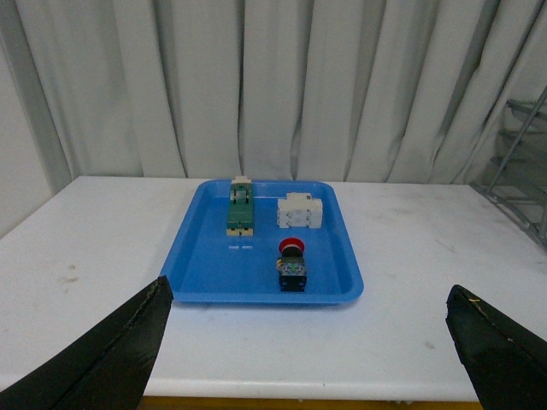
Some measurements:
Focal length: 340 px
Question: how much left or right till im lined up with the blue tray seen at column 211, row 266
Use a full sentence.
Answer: The left/right gap between the gripper fingers and the blue tray seen at column 211, row 266 measures 10.0 centimeters left.

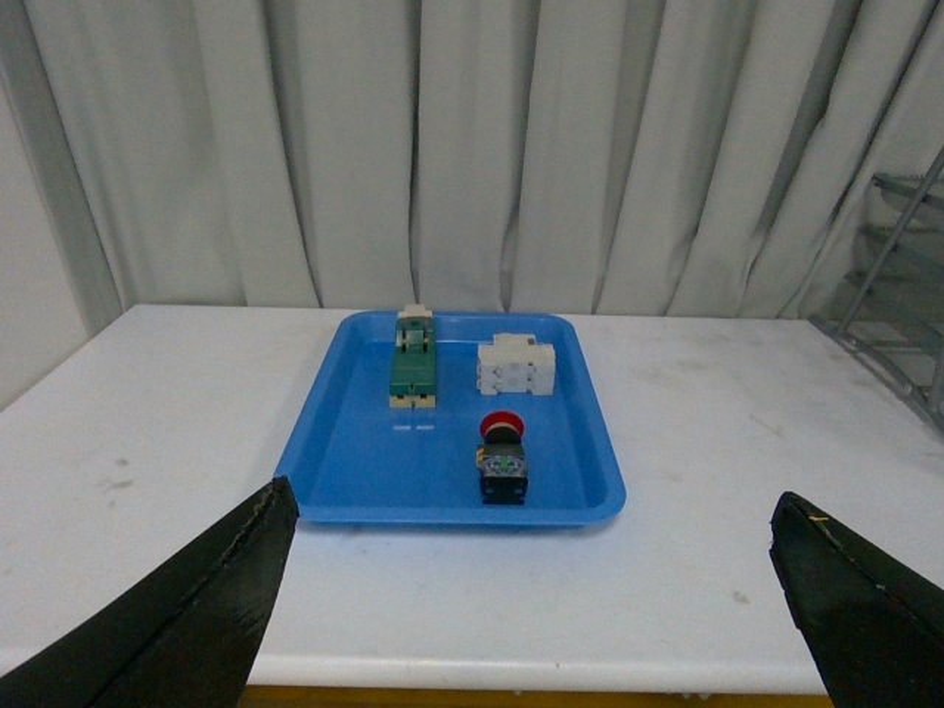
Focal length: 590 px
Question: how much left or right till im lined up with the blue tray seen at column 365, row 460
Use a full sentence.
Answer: The left/right gap between the gripper fingers and the blue tray seen at column 365, row 460 measures 10.0 centimeters left.

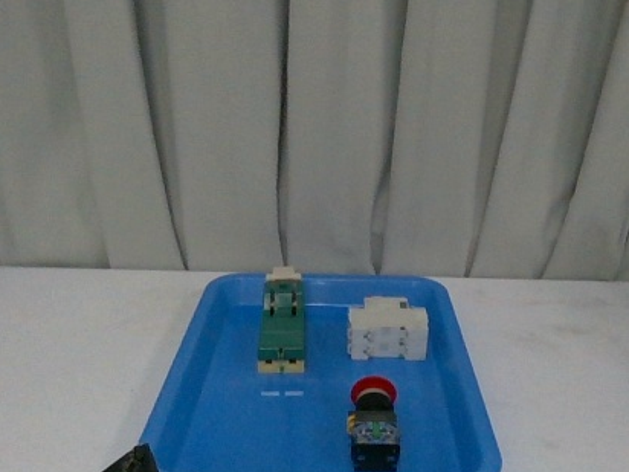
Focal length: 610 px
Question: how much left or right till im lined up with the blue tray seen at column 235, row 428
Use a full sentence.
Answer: The left/right gap between the gripper fingers and the blue tray seen at column 235, row 428 measures 9.4 centimeters left.

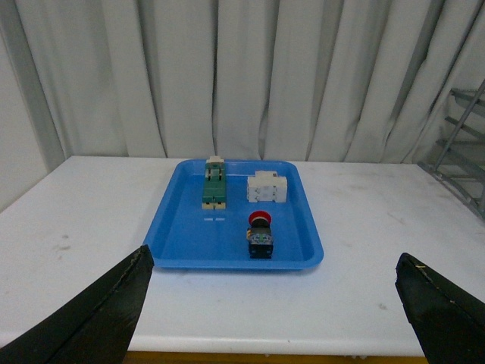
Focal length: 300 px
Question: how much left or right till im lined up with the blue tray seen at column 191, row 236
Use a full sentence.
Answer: The left/right gap between the gripper fingers and the blue tray seen at column 191, row 236 measures 9.3 centimeters left.

